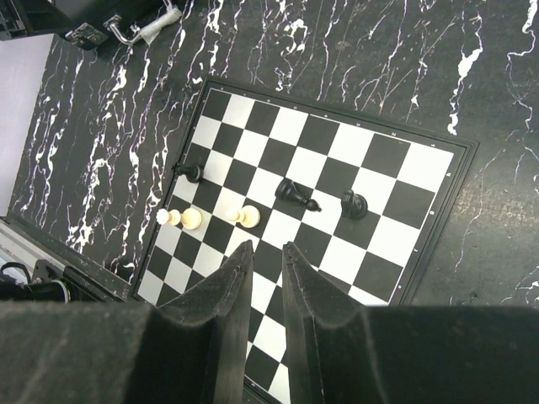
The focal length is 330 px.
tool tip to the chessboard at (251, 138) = 24.8 cm
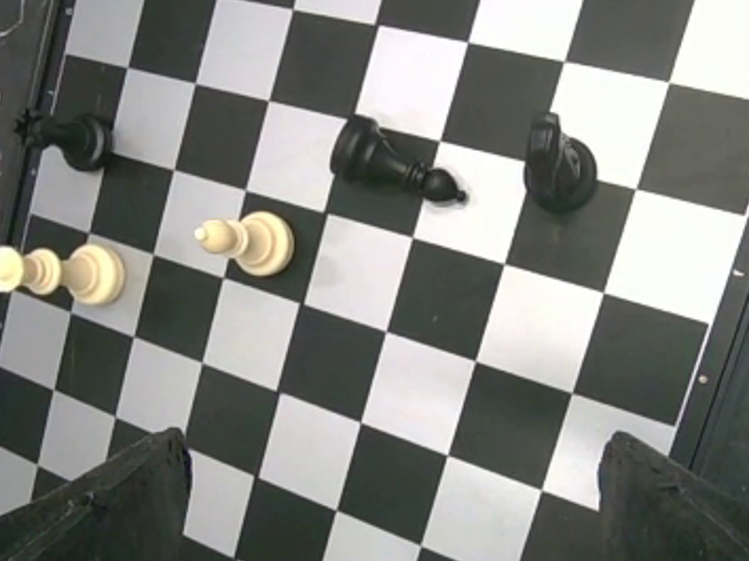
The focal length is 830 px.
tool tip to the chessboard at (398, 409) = 15.7 cm
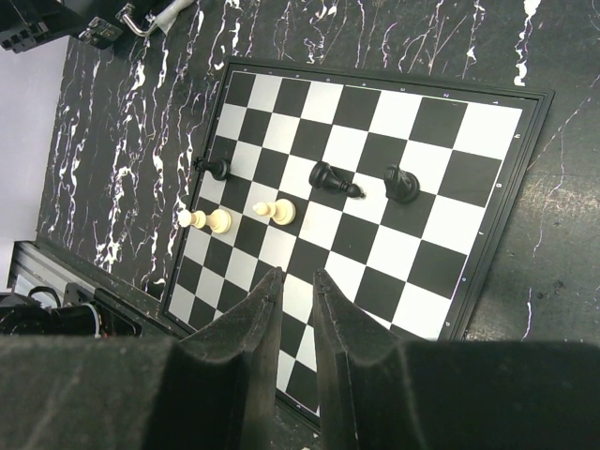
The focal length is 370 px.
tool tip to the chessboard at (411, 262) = 16.3 cm
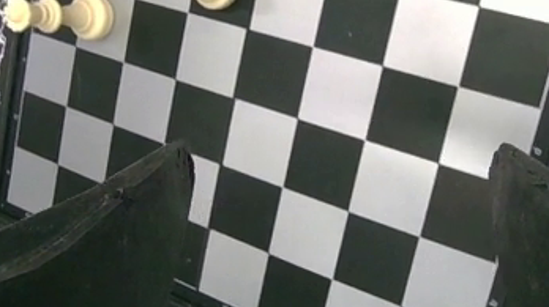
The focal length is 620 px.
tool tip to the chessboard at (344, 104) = 14.1 cm
